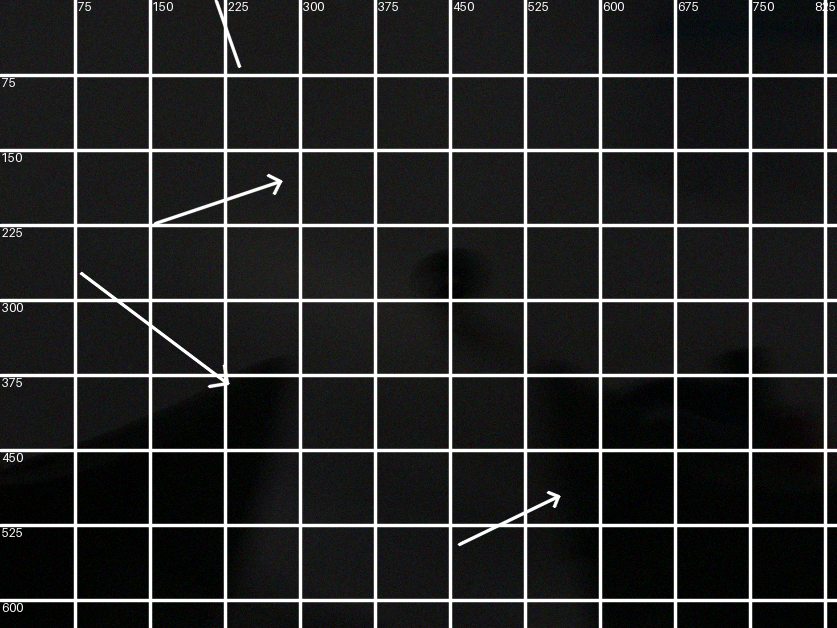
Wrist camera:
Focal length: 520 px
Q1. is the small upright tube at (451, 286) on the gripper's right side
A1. yep

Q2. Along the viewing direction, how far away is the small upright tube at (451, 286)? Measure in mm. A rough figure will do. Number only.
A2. 125

